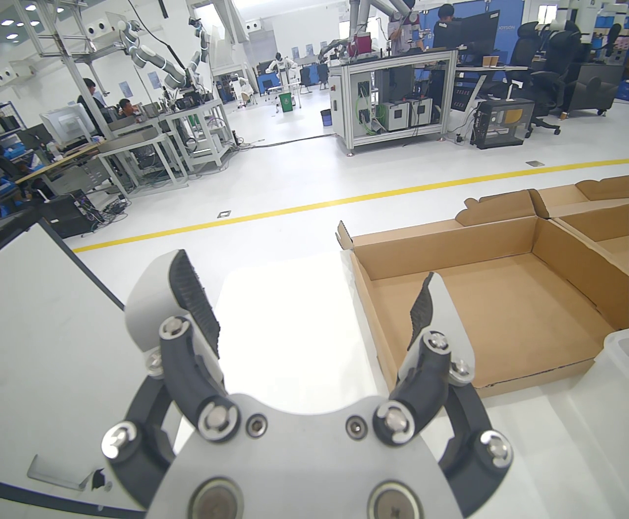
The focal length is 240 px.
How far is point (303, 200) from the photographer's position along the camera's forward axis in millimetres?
2235

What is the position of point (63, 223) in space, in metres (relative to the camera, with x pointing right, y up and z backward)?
(-2.759, 0.443, -2.503)

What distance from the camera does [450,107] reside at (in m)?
2.733

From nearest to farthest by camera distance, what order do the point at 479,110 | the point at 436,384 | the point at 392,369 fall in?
the point at 436,384 < the point at 392,369 < the point at 479,110

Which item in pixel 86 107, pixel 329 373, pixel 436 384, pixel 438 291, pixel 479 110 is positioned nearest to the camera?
pixel 436 384

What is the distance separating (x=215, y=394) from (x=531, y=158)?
3231 millimetres

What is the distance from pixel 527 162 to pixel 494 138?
0.554m

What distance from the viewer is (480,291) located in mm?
346

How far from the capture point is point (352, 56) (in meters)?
2.546

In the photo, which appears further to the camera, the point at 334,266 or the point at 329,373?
the point at 334,266

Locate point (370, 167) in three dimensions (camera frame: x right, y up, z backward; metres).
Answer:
(0.707, 1.025, -2.534)

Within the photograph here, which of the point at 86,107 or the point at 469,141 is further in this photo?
the point at 86,107

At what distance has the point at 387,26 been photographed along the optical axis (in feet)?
9.090

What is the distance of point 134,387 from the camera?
53.0cm

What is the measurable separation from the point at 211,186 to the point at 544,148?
12.413ft

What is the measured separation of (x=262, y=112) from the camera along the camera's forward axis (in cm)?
570.8

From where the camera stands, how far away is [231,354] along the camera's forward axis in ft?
1.129

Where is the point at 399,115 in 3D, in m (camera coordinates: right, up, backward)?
(1.117, 1.755, -2.739)

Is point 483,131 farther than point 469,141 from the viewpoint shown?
No

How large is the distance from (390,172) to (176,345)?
2.633m

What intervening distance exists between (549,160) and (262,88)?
6.464 metres

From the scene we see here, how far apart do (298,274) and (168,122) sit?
12.021 feet

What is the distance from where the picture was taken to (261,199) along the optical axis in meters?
2.430
